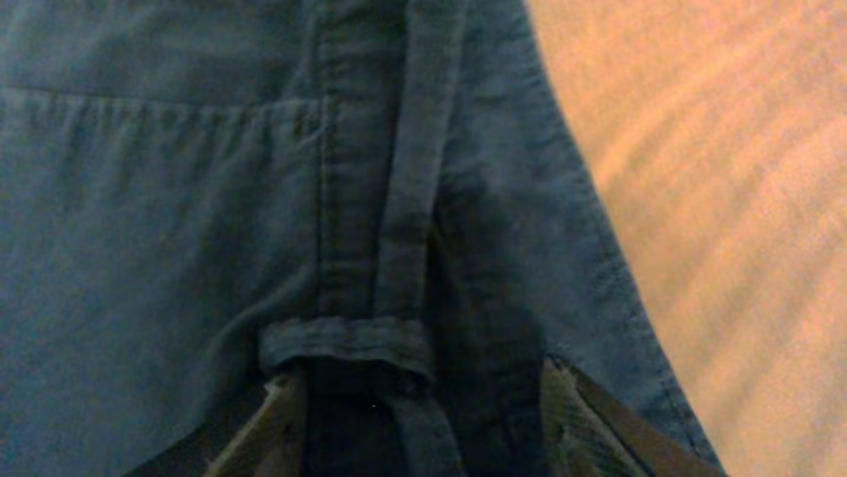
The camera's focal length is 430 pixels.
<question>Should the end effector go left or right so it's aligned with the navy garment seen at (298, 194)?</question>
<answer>left</answer>
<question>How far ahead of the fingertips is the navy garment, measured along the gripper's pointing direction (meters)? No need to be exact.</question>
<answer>0.03 m</answer>
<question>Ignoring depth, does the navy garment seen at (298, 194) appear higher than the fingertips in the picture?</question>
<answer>yes</answer>
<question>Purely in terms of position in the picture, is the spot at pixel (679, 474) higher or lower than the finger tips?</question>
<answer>lower</answer>
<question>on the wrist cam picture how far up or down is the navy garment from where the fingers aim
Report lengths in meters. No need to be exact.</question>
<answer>up 0.04 m</answer>
